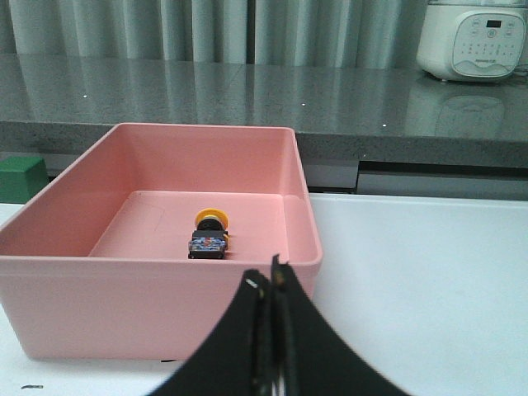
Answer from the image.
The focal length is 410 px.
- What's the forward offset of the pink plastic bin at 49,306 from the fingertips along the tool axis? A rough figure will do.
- 15 centimeters or so.
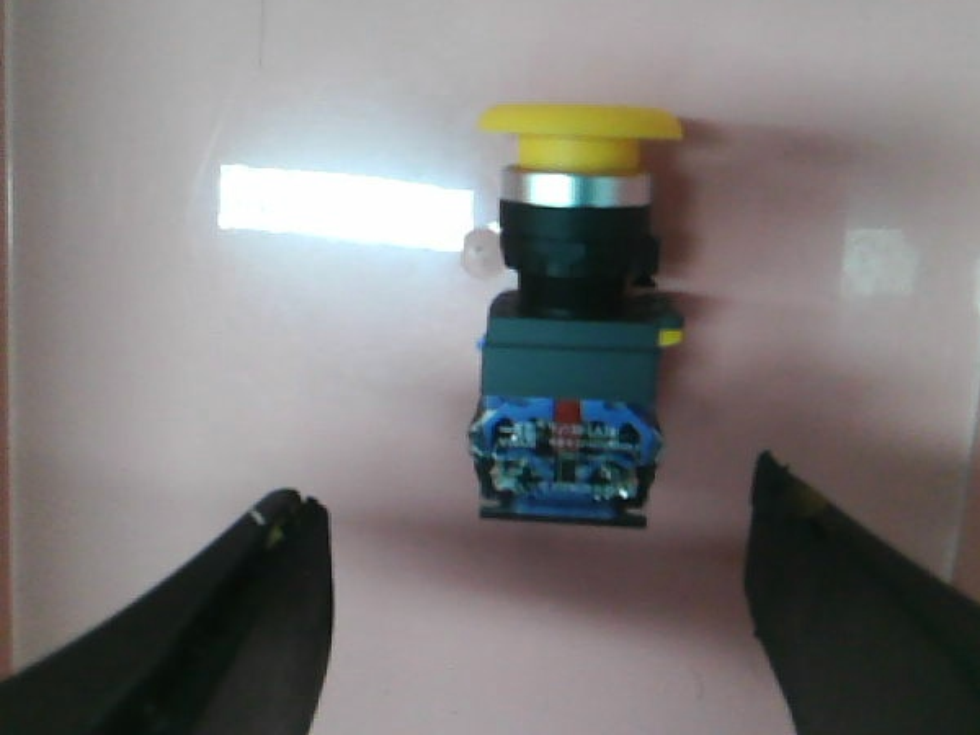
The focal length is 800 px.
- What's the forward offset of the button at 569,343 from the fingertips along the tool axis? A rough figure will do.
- 4 centimeters or so.
